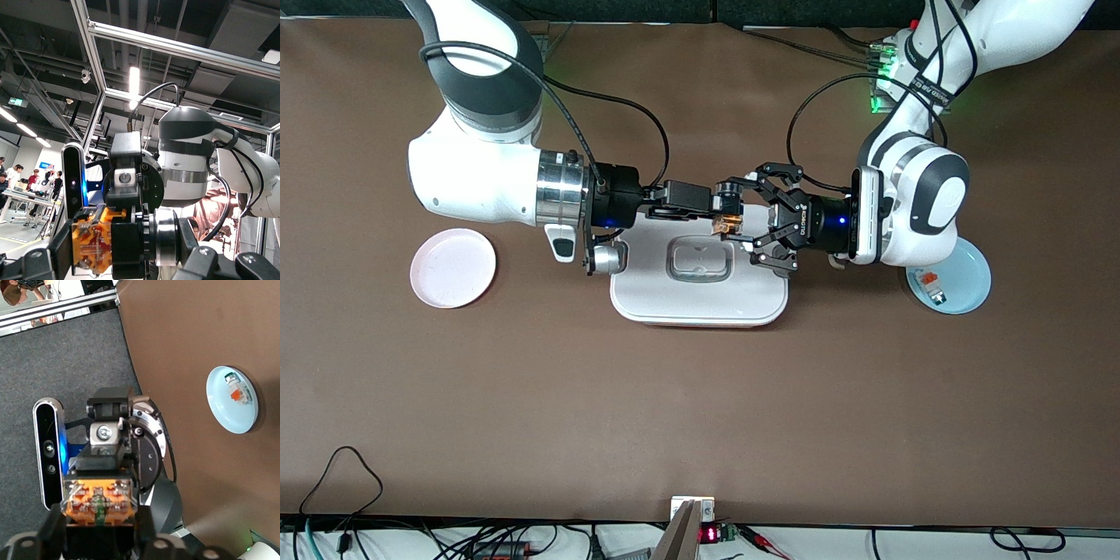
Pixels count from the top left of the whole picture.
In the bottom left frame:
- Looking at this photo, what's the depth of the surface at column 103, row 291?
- 1247 mm
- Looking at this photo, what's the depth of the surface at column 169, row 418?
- 1190 mm
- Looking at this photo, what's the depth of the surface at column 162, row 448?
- 380 mm
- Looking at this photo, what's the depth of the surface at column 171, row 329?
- 939 mm
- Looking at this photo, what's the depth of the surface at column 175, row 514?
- 410 mm
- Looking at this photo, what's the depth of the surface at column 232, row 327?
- 681 mm
